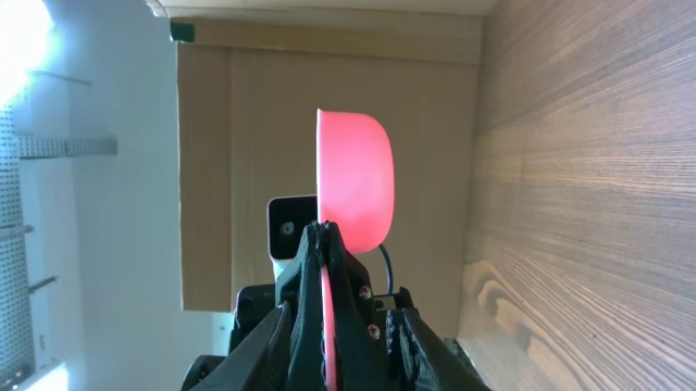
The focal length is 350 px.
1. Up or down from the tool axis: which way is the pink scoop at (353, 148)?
Up.
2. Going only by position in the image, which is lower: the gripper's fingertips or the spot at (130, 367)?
The spot at (130, 367).
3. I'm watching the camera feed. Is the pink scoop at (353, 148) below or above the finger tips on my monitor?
Above.
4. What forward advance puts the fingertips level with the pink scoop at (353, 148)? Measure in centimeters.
7.5 centimeters.
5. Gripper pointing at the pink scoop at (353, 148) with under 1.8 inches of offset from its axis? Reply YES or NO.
YES.
